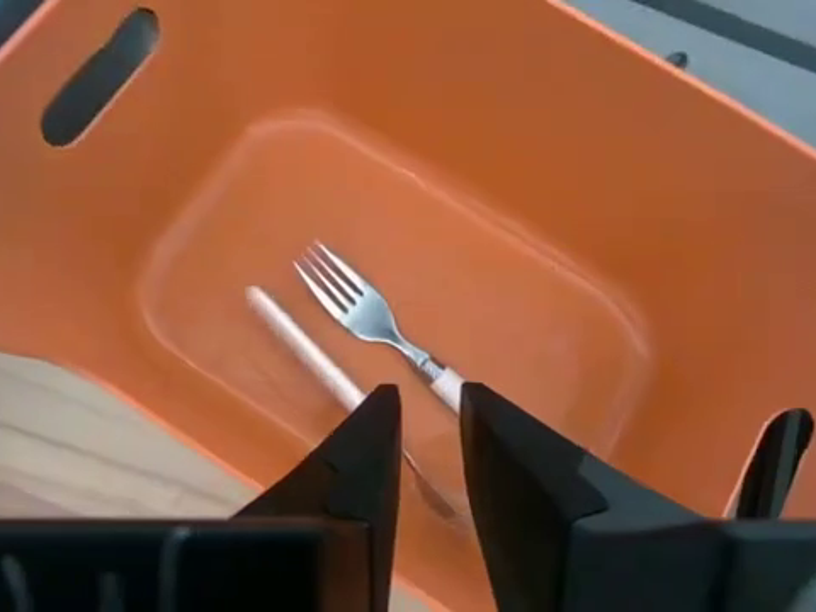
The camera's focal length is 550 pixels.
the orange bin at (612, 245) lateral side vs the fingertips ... Right.
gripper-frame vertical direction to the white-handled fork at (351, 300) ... Down.
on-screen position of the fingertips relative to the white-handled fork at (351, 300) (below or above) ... Below.
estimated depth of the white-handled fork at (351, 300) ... 27 centimetres.
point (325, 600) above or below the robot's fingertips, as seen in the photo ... Below.
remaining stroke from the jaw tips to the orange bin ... 15 centimetres.
